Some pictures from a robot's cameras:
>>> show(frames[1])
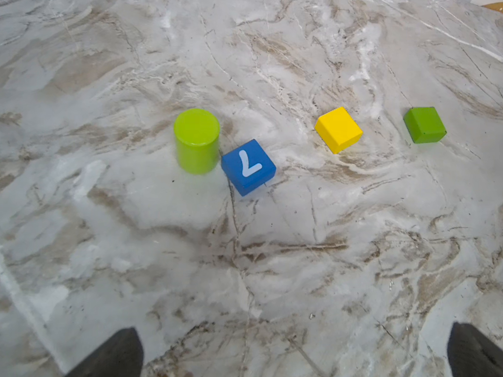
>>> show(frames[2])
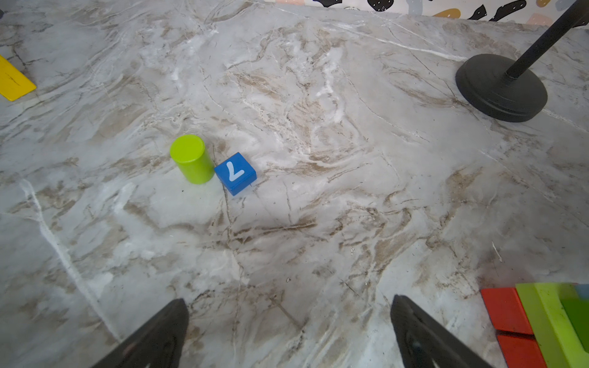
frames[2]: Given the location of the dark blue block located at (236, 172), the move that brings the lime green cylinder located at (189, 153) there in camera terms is 36 millimetres right, 14 millimetres down and 21 millimetres forward.
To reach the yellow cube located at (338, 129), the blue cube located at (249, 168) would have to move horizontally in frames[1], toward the right.
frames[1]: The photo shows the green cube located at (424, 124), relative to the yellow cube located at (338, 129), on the right.
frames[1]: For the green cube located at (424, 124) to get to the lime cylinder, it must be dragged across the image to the left.
